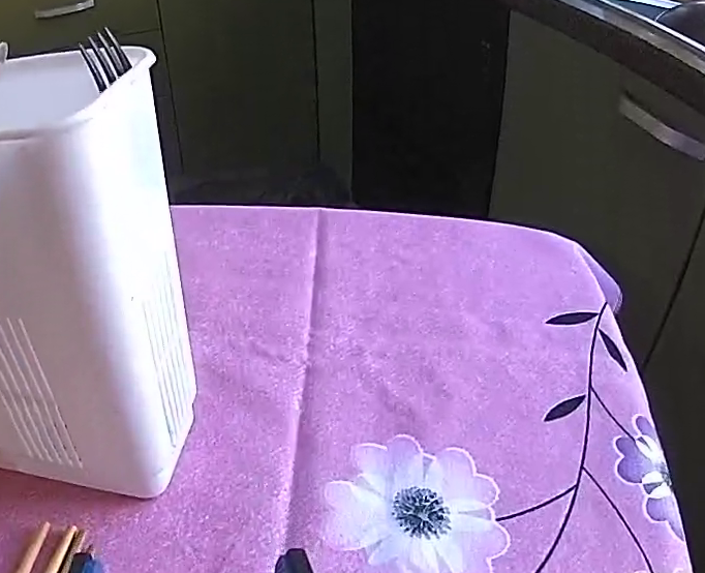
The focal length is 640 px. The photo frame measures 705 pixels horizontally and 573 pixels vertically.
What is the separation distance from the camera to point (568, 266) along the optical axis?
0.380m

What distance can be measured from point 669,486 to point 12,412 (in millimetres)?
278

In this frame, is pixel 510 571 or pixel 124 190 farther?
pixel 510 571

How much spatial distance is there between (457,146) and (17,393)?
992mm

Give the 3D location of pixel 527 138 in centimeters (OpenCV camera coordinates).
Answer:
(25.8, -21.8, 88.3)

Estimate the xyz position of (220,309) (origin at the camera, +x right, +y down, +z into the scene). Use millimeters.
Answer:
(-68, 12, 325)

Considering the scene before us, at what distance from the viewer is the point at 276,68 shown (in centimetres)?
169.7

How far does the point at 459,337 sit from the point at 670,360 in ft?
1.549

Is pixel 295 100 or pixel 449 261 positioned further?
pixel 295 100

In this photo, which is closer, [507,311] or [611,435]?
[611,435]

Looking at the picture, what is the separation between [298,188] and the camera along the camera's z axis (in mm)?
1848

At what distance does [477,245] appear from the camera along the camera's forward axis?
389 mm

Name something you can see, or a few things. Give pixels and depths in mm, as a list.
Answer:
- white slotted utensil holder (19,296): 163 mm
- floral pink tablecloth (393,380): 292 mm

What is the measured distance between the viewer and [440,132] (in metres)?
1.142

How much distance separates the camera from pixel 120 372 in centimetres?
18.3

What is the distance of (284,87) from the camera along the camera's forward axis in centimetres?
173.9

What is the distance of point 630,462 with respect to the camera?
26.3 centimetres

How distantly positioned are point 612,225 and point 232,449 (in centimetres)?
63.2
